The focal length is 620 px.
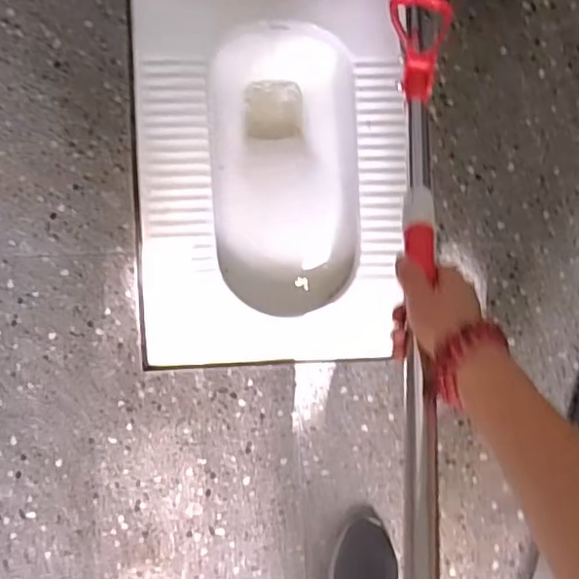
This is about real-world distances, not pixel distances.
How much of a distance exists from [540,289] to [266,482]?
1.713ft

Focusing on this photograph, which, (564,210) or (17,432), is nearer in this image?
(17,432)

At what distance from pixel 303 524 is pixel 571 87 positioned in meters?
0.814

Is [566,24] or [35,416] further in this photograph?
[566,24]

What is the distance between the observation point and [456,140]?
97.6 centimetres

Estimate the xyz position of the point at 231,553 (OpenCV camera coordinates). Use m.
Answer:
(-0.086, 0.387, 0.903)

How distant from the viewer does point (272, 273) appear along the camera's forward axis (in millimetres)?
999

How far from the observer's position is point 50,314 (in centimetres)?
89.0

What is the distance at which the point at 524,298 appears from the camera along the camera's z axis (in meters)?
0.975

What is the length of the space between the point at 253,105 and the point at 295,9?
210mm

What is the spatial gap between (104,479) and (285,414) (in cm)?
27.7

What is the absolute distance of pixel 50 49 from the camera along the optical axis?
902 mm

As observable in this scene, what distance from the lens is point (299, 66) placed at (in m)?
1.071

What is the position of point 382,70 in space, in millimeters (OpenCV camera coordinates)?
(143, -335, 957)

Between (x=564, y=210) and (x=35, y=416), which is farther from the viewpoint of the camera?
(x=564, y=210)

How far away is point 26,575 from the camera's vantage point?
0.875 metres

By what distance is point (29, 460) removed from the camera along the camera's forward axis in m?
0.879

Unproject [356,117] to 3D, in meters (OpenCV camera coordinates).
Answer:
(0.104, -0.267, 0.967)

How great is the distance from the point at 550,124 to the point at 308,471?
0.670 meters

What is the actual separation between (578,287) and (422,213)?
529 millimetres

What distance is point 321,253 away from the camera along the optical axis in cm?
101.4
